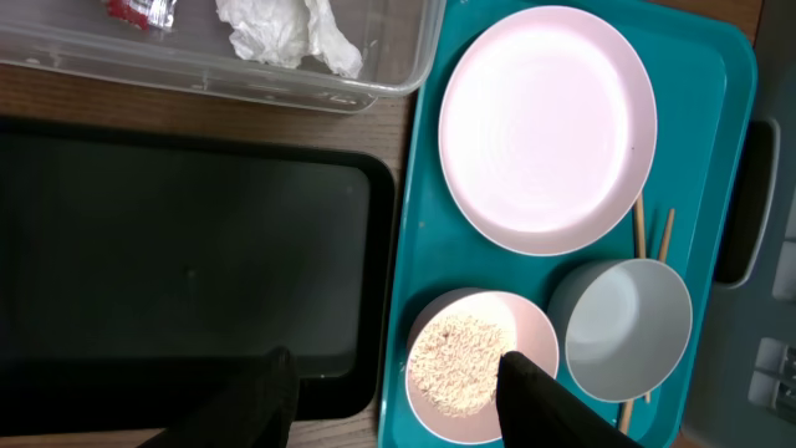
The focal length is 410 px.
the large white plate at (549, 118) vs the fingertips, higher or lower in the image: higher
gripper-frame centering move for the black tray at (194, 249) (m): left: 0.143; down: 0.067
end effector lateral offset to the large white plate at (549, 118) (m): right: 0.120
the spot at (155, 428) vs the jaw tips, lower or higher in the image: lower
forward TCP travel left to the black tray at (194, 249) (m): 0.174
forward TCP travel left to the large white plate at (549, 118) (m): 0.257
